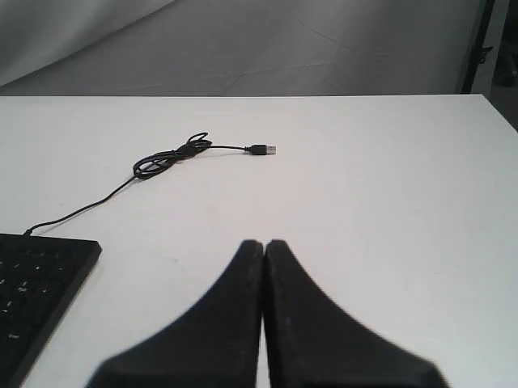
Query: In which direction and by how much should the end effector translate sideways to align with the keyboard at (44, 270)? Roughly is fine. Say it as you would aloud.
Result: One hundred seventy-four millimetres to the left.
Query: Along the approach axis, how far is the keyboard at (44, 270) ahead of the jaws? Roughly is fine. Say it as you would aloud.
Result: One hundred eighty-two millimetres.
